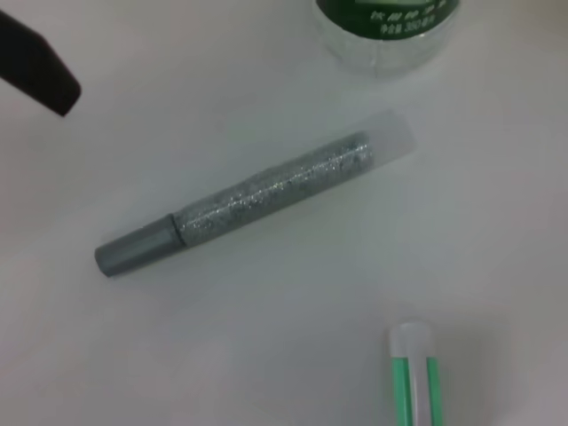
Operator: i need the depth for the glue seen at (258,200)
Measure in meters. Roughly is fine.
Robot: around 0.20 m
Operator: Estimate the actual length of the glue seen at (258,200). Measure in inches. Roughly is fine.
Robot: around 4 in
